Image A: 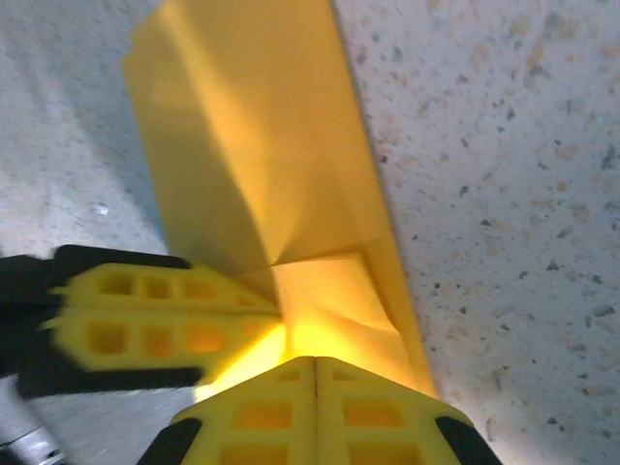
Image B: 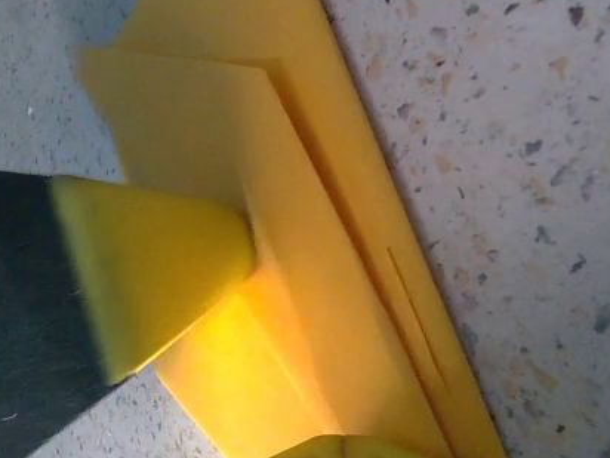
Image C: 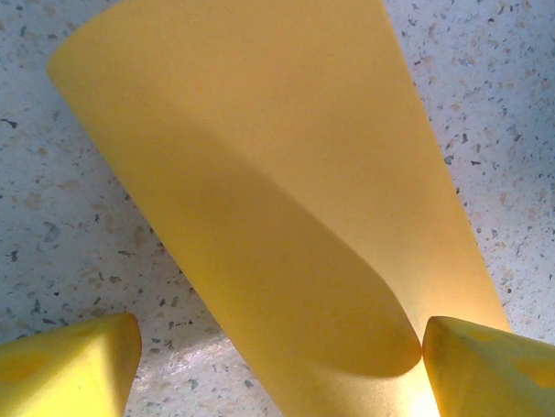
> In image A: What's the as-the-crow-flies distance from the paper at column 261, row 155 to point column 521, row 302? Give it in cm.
8.5 centimetres
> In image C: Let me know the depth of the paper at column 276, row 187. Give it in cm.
9.4 centimetres
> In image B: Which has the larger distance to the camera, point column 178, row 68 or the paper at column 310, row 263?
Point column 178, row 68
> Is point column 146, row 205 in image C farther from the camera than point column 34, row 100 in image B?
No
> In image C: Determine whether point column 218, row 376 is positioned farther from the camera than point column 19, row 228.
Yes
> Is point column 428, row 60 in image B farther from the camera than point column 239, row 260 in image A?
No
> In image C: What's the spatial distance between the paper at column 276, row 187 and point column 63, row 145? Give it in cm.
5.4 centimetres
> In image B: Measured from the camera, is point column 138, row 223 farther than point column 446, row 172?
Yes
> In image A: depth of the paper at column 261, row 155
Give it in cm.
12.3 centimetres
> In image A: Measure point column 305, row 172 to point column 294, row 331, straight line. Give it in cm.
5.1 centimetres
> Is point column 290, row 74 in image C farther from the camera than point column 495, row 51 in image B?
Yes
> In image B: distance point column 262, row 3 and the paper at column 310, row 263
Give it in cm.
4.7 centimetres
